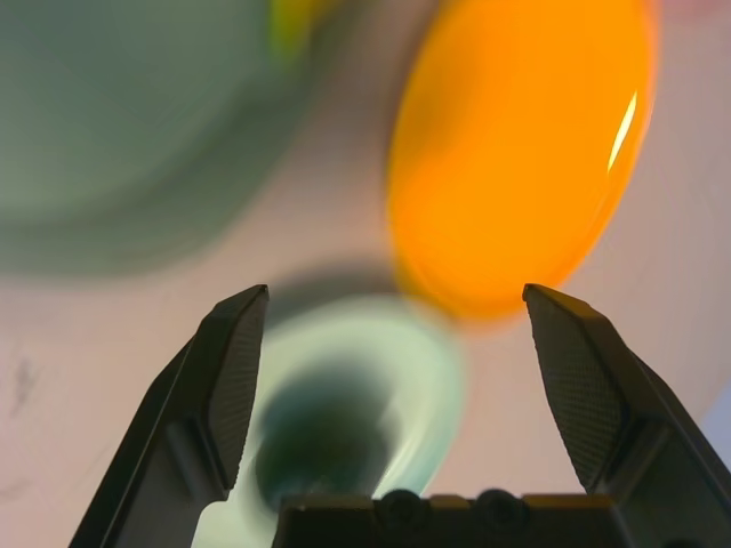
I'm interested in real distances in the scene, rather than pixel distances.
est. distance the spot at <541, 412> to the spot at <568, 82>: 24 cm
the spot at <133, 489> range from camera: 7 cm
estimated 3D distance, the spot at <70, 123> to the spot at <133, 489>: 11 cm
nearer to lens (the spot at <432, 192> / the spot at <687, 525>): The spot at <687, 525>
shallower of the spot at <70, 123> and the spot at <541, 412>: The spot at <70, 123>
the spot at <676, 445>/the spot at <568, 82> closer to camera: The spot at <676, 445>
